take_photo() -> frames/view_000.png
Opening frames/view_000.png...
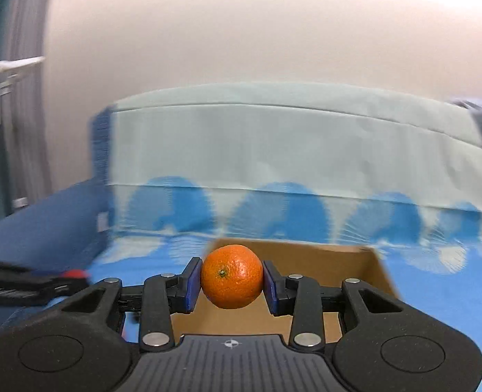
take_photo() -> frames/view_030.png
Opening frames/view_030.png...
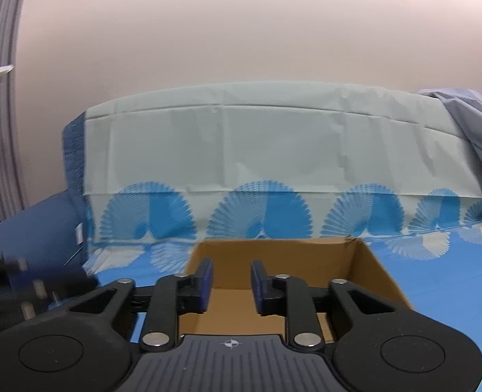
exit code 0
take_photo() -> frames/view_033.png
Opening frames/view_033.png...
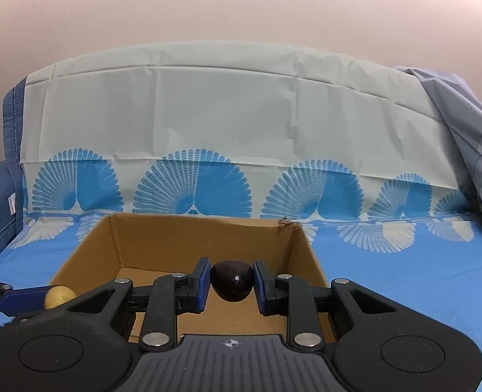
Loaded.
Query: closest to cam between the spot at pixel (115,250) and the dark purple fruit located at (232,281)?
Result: the dark purple fruit located at (232,281)
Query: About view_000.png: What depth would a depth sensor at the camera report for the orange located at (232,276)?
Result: 11.4 centimeters
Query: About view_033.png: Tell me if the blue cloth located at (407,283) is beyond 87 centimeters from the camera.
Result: no
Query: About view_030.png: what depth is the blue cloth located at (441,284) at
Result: 41.7 centimeters
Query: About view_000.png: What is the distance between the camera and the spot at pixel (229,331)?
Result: 37.1 centimeters
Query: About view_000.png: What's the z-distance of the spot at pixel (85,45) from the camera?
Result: 75.3 centimeters
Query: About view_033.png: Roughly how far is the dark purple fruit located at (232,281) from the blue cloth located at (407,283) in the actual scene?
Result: 44.9 centimeters
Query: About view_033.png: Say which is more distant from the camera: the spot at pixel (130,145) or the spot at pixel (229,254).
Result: the spot at pixel (130,145)
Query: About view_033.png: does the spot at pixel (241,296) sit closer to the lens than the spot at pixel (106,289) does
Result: no
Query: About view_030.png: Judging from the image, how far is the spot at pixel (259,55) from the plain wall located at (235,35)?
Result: 10.9 centimeters
